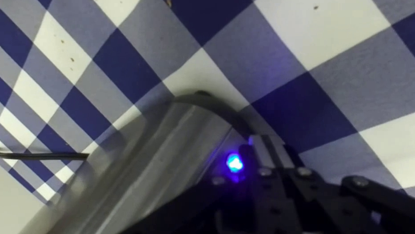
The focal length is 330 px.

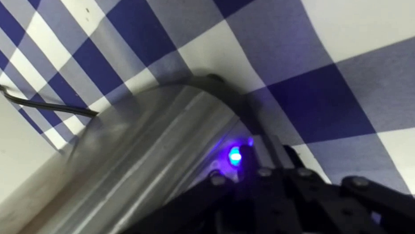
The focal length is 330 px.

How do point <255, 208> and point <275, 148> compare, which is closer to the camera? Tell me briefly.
Point <255, 208>, it seems.
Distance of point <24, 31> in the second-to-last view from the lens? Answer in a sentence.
The camera is 261 mm from point <24, 31> in the second-to-last view.
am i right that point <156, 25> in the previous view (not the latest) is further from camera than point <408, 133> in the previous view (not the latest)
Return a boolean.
true
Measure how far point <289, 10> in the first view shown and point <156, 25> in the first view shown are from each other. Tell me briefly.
approx 82 mm
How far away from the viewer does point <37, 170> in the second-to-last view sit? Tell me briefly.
Approximately 419 mm.
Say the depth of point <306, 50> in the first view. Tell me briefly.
Estimated at 168 mm.
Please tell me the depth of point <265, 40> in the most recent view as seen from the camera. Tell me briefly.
Roughly 174 mm from the viewpoint.
